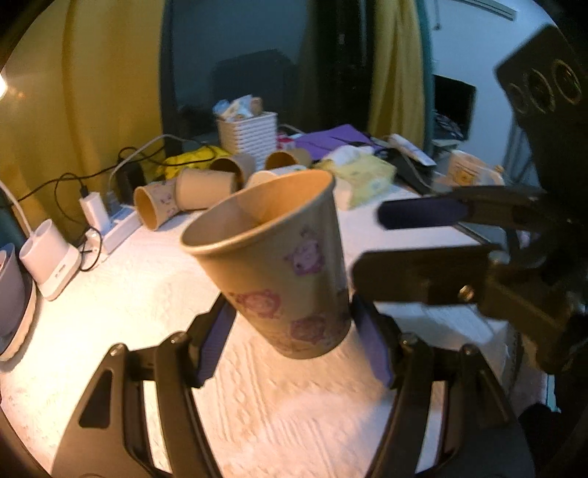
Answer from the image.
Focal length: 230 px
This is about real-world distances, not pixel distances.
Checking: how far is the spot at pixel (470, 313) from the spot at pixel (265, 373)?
22.6 cm
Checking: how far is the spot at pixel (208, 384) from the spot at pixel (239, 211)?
13.9 cm
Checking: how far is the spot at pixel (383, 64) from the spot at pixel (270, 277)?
105.7 cm
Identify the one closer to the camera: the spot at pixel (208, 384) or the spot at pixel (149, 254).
The spot at pixel (208, 384)
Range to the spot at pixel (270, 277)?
7.6 cm
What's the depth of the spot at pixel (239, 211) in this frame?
12.2 cm
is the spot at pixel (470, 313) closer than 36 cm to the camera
Yep
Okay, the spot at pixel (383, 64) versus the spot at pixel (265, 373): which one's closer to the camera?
The spot at pixel (265, 373)
